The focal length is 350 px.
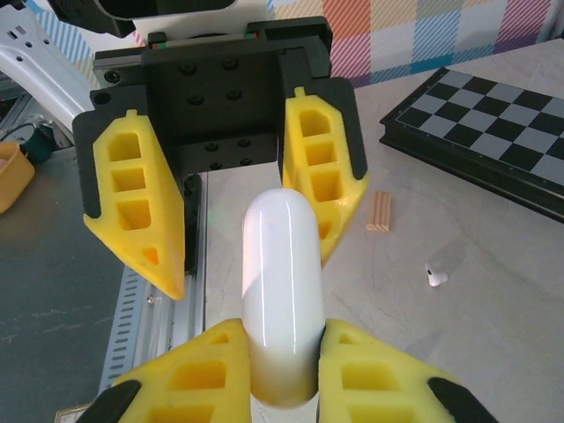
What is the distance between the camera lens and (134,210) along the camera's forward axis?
0.116 m

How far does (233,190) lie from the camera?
1.908 feet

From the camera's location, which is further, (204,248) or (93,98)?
(204,248)

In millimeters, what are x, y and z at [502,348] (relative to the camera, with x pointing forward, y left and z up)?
(357, -234, -141)

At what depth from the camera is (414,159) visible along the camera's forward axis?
54.2 centimetres

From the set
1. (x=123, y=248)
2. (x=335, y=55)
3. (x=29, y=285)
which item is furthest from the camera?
(x=335, y=55)

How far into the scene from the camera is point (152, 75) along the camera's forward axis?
130 millimetres

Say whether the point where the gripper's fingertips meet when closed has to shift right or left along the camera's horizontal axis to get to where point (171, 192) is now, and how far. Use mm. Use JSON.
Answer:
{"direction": "left", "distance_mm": 41}

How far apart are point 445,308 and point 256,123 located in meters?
0.345

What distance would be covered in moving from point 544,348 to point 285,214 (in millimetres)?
400

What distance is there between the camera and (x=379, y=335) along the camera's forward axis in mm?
391

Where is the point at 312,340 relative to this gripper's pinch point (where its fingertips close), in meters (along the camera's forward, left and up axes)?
(-0.013, -0.007, 0.005)

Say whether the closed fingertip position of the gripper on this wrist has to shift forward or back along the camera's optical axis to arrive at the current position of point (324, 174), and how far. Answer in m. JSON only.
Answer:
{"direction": "forward", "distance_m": 0.027}

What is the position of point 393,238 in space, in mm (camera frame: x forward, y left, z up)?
(464, -155, -34)

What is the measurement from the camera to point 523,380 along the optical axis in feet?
1.104

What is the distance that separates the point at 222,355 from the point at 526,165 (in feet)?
1.661

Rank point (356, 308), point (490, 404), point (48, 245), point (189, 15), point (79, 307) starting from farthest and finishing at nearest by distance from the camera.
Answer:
point (48, 245), point (79, 307), point (356, 308), point (490, 404), point (189, 15)

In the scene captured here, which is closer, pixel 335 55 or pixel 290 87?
pixel 290 87

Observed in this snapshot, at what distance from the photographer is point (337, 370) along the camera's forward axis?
6.8 cm

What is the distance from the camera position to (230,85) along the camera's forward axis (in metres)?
0.140

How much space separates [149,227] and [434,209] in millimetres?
449

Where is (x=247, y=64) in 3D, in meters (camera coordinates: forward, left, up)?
(0.134, 0.012, 0.058)

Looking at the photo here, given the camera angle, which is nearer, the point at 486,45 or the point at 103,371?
the point at 103,371

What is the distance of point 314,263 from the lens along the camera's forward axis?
88 mm

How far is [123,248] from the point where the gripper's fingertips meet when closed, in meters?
0.059

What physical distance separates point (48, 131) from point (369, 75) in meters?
0.713

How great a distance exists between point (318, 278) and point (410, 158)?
51.1 centimetres
